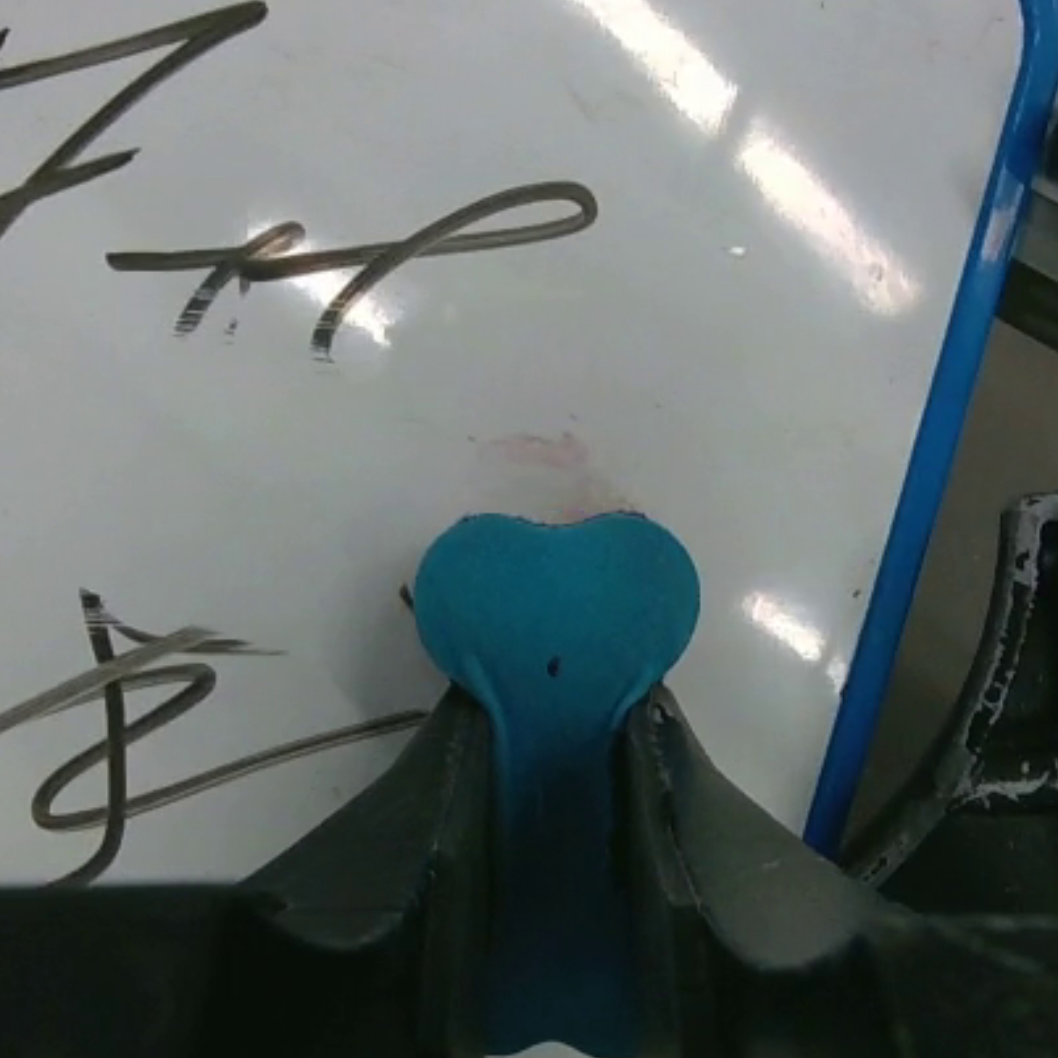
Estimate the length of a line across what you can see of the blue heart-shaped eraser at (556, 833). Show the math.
Actual span ≈ 6.5 cm
Edge pixels: (556, 527), (556, 1038)
Apparent span = 1038 − 527 = 511 px
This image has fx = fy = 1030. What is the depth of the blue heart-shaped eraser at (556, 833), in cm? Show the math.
Depth = focal length × actual span ÷ apparent span = 1030 × 6.5 ÷ 511 = 13.1 cm
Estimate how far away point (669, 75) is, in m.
0.14
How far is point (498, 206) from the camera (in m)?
0.14
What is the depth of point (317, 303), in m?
0.14
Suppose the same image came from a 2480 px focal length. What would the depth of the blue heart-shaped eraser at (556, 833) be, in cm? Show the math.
Depth = focal length × actual span ÷ apparent span = 2480 × 6.5 ÷ 511 = 31.5 cm
